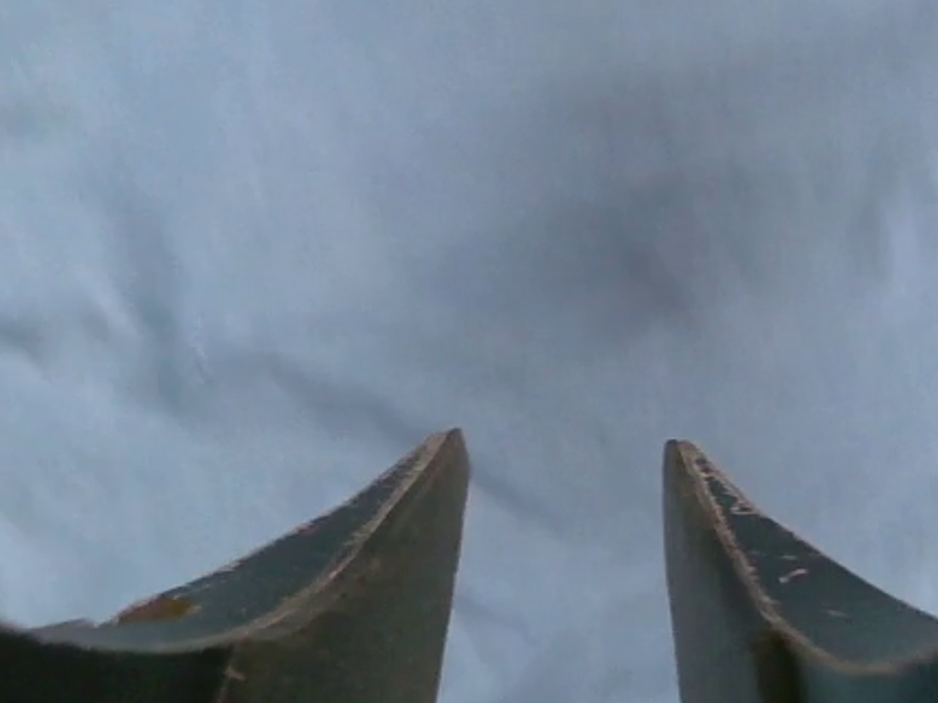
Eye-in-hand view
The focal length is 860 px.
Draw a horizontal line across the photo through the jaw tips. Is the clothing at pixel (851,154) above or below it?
above

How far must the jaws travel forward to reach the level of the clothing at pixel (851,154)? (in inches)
4.4 in

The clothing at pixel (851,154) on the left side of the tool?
nope

